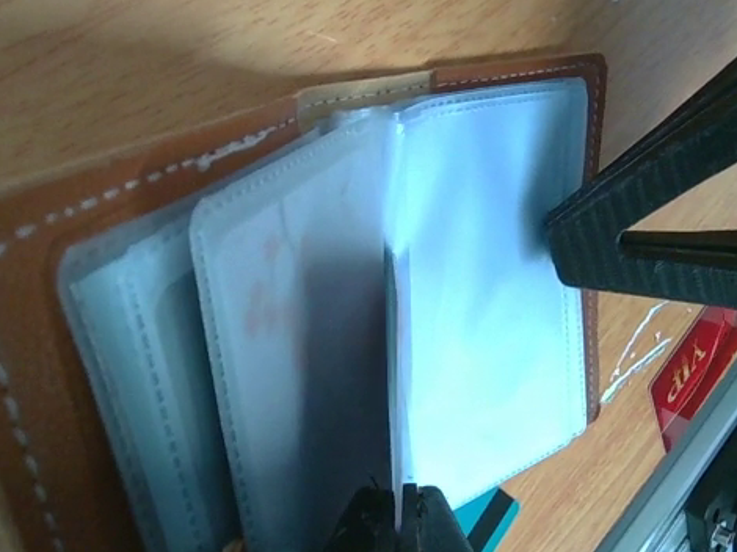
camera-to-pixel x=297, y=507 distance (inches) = 3.9
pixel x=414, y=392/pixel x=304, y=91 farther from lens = pixel x=414, y=392
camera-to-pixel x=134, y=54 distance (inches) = 3.4
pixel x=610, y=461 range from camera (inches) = 8.8
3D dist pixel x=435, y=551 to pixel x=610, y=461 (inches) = 7.1
